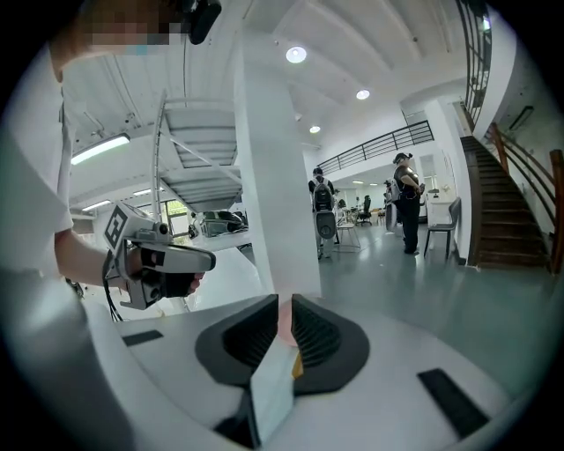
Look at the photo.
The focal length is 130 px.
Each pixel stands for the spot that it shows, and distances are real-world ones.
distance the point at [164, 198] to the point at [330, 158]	744 cm.
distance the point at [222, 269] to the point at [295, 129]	147 cm.
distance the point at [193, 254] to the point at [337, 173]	689 cm.
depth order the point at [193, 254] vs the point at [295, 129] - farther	The point at [295, 129].
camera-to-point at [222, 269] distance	139 cm.
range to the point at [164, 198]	385 cm.
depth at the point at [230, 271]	130 cm.
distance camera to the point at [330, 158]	595 cm.
